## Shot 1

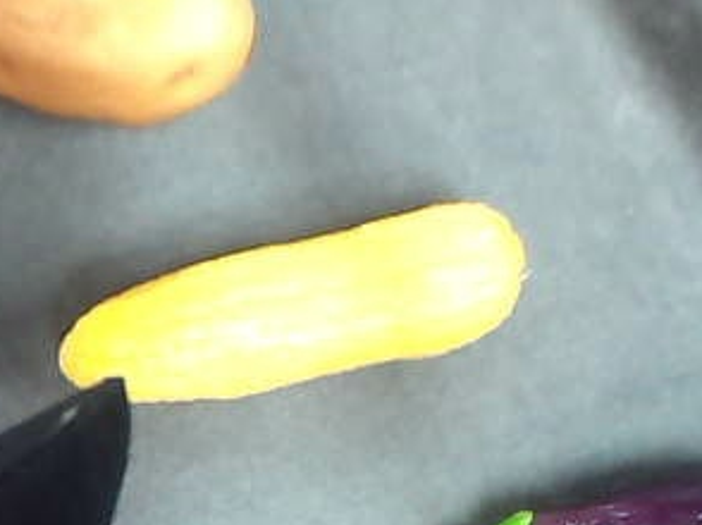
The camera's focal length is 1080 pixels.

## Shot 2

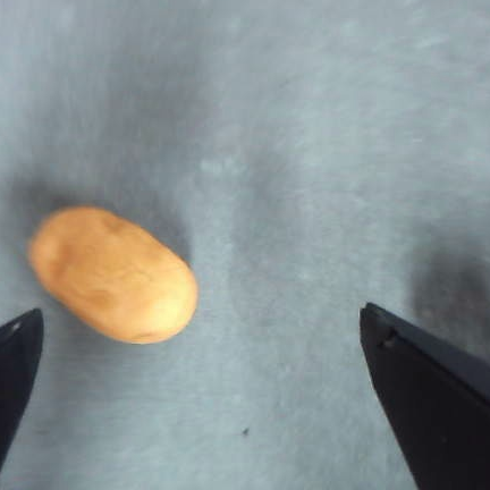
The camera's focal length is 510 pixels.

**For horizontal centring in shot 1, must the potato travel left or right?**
right

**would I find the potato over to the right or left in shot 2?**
left

